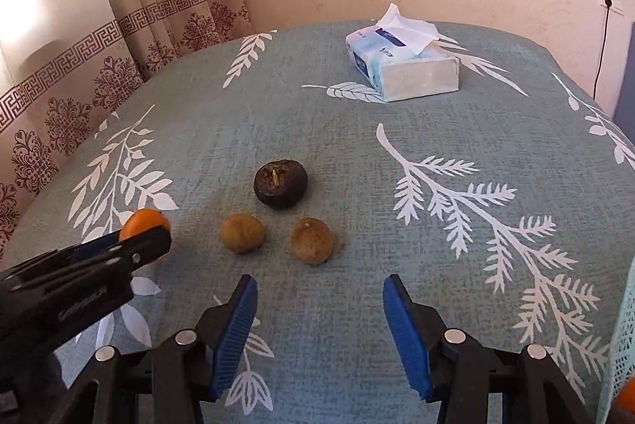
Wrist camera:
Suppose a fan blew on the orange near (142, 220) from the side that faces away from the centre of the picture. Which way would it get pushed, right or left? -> right
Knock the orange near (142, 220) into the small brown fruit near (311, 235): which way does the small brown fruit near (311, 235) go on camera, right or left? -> right
